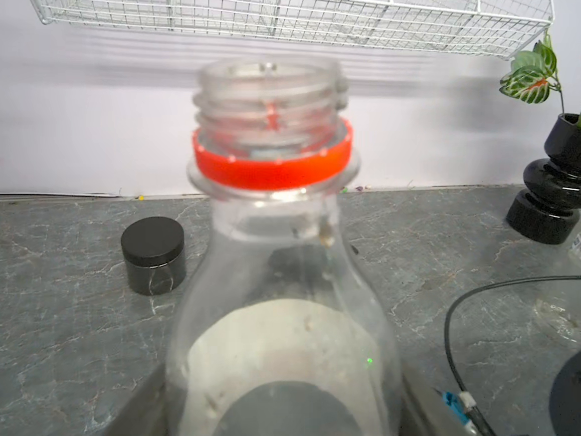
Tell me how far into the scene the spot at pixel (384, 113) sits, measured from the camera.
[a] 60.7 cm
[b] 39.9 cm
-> [a]
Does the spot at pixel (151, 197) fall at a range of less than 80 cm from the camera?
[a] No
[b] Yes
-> [b]
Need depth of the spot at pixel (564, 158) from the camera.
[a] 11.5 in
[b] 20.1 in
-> [b]
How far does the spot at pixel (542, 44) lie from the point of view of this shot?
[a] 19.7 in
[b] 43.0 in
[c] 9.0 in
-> [a]
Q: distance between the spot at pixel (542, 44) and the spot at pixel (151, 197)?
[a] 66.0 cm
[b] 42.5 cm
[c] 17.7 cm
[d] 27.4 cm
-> [a]
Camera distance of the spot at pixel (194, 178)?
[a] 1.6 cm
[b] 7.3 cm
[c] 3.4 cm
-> [b]
